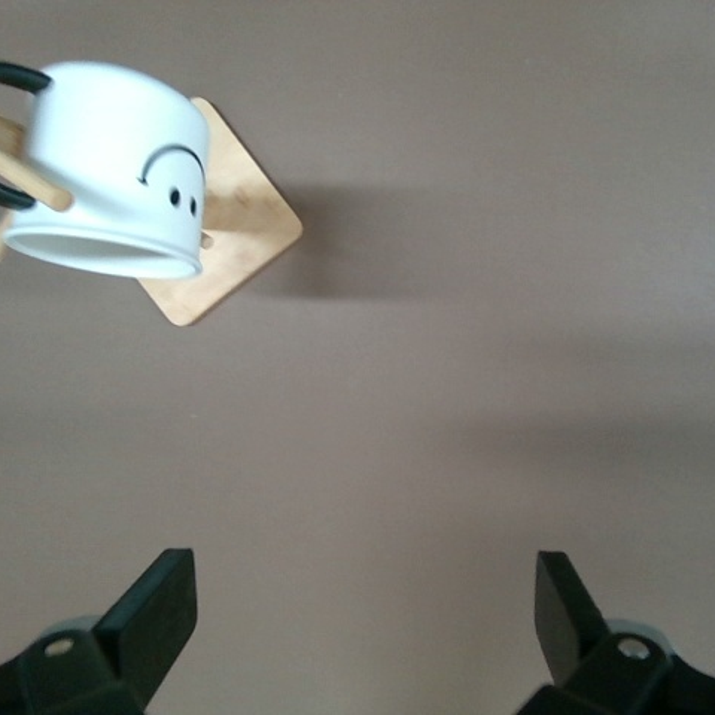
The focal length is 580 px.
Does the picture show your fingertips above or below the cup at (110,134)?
In the picture, the fingertips are below the cup at (110,134).
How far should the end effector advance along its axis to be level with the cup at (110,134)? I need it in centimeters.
About 12.5 cm, forward only.
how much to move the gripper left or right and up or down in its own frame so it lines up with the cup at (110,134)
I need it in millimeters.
Shift 130 mm left and 162 mm up.
